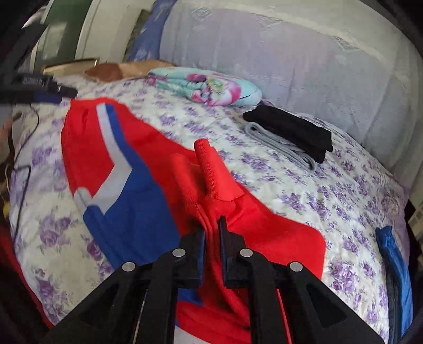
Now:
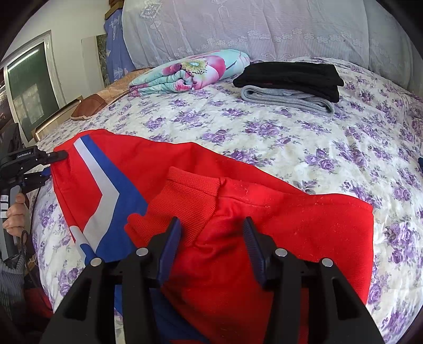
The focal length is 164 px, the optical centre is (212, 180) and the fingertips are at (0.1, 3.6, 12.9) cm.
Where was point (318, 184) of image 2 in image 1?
[287, 216]
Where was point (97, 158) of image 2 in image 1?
[115, 130]
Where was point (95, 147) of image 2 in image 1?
[116, 119]
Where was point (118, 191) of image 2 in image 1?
[130, 167]
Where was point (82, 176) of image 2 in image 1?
[96, 140]
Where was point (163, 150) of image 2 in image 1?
[176, 147]
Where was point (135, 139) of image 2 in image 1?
[153, 126]
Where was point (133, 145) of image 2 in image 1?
[151, 131]
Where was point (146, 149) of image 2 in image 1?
[162, 140]
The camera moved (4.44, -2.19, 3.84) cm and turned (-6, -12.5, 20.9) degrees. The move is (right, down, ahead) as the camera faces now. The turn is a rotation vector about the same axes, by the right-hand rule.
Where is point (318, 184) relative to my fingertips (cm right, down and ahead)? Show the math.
Match in image 1: (287, 216)
Lens distortion: too large to triangulate
Depth by eye: about 14.8 cm
Right of the camera: about 11.4 cm
Down from the camera: about 0.4 cm
Offset = (right, down, depth) - fingertips = (11.4, 0.4, 14.8) - (0.1, 3.6, 12.9) = (11.3, -3.2, 1.9) cm
Between the fingers? no
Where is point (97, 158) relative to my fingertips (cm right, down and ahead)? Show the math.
Match in image 1: (115, 130)
Lens distortion: too large to triangulate
Depth by eye: about 20.4 cm
Right of the camera: about -17.8 cm
Down from the camera: about -3.4 cm
Offset = (right, down, depth) - fingertips = (-17.8, -3.4, 20.4) - (0.1, 3.6, 12.9) = (-17.9, -7.0, 7.5) cm
Between the fingers? no
